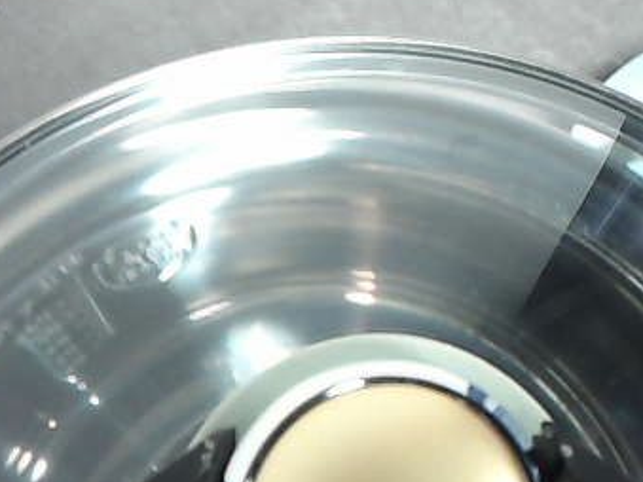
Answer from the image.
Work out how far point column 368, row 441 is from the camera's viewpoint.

4.1 inches.

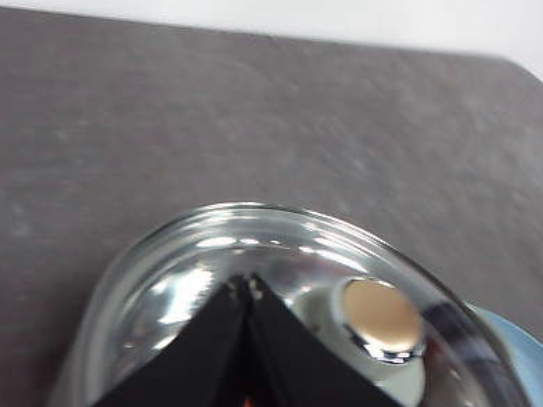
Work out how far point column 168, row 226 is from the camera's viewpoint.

13.7 inches.

